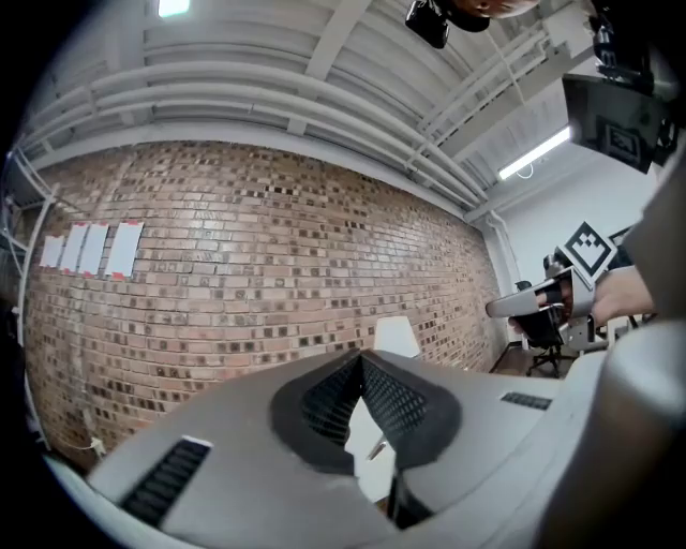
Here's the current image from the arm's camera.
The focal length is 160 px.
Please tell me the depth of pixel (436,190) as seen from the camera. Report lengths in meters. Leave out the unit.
2.029
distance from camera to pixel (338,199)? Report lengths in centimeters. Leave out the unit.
110.9
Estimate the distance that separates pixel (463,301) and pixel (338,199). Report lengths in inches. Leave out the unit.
62.1
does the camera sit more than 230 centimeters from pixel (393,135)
No
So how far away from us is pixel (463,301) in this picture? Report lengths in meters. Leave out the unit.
1.480
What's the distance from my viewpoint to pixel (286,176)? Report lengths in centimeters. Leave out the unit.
96.6
